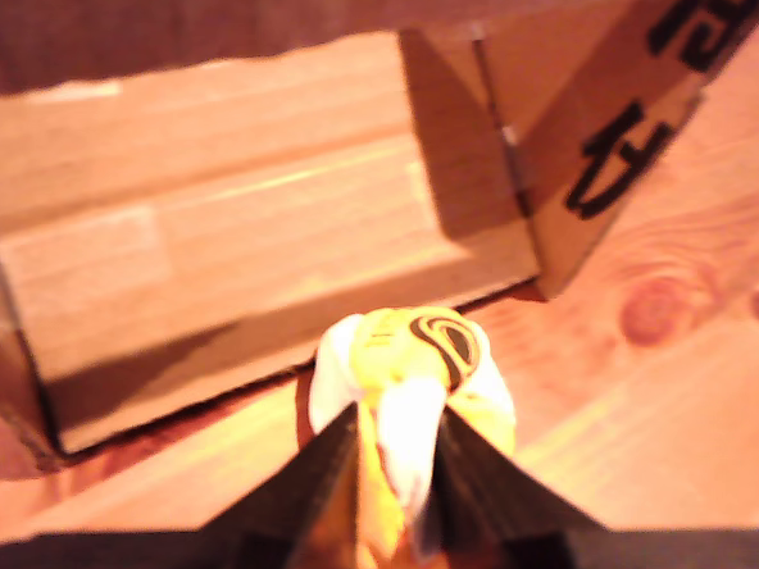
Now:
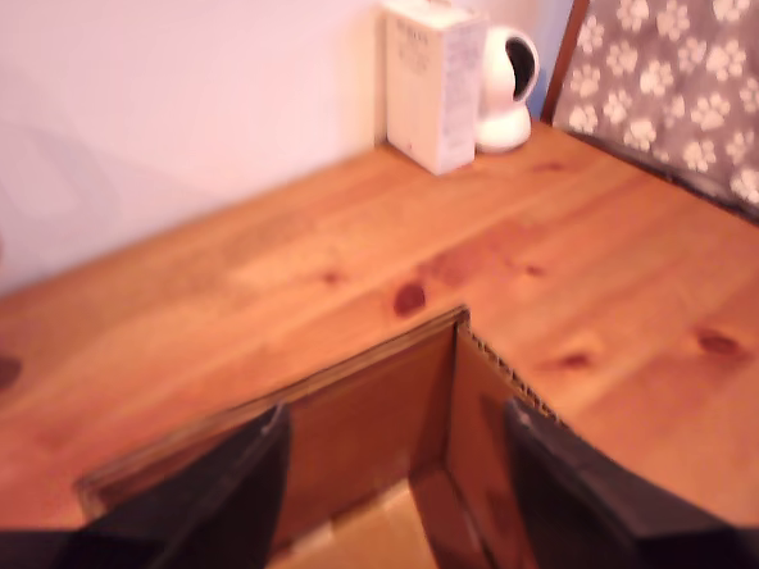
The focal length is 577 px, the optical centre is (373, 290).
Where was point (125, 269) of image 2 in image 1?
out of view
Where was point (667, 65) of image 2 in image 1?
out of view
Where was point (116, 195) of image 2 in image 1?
out of view
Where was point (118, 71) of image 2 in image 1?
out of view
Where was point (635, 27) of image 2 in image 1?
out of view
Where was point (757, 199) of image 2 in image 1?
out of view
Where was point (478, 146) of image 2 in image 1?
out of view
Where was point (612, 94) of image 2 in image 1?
out of view
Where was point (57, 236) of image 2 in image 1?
out of view
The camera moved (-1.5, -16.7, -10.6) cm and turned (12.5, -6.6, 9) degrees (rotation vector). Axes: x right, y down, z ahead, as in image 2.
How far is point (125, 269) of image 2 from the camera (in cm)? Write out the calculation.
Match in image 1: out of view, so can't triangulate
Estimated depth ≈ 51.5 cm
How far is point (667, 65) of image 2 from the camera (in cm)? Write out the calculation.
Match in image 1: out of view, so can't triangulate
Estimated depth ≈ 55.1 cm
